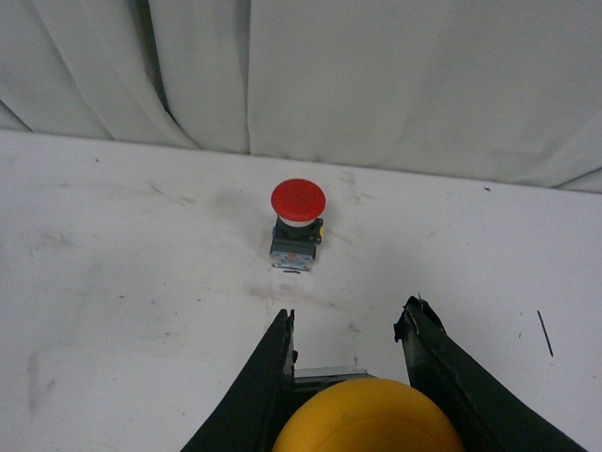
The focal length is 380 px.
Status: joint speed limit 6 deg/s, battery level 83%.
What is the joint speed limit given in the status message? 6 deg/s
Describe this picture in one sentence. A gripper with dark fingers and a rounded orange part reaches over a scuffed white surface where a red mushroom-shaped push button stands in front of a pale grey curtain.
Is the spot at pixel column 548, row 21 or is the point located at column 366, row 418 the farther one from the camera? The spot at pixel column 548, row 21
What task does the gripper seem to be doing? Reaching for a push button
